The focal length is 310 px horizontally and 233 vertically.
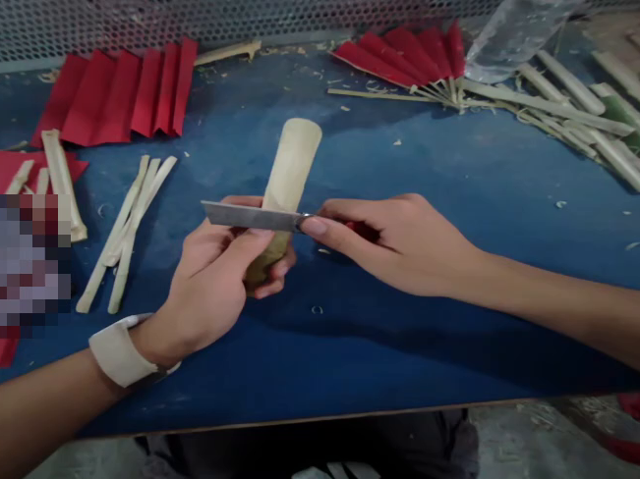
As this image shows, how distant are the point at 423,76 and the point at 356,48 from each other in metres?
0.115

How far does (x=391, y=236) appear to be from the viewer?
209 millimetres

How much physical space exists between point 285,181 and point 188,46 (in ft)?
1.247

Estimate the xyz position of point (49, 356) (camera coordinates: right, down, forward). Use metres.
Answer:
(-0.228, 0.132, 0.230)

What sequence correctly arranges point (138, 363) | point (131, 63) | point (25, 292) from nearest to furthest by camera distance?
point (138, 363)
point (25, 292)
point (131, 63)

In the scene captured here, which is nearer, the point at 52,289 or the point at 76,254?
the point at 52,289

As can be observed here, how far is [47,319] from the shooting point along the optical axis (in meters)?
0.244

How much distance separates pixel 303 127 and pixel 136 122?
293 millimetres

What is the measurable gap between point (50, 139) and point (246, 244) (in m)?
0.344

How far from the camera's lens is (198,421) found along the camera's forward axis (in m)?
0.221

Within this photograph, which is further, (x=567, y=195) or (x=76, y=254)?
(x=567, y=195)

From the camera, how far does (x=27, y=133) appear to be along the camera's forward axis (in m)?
0.331

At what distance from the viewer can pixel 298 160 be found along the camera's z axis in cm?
18.0

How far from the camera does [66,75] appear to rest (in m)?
0.353

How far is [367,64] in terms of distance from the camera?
16.20 inches

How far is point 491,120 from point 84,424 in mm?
537

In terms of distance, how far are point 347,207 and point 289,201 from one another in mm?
43

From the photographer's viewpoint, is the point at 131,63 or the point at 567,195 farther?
the point at 131,63

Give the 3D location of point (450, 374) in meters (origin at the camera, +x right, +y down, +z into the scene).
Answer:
(0.097, 0.137, 0.258)

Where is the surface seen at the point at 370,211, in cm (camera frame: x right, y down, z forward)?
(3.2, -2.5, 20.9)

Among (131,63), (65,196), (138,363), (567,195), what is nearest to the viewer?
(138,363)

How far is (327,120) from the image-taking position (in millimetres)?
365

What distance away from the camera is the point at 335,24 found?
0.425m
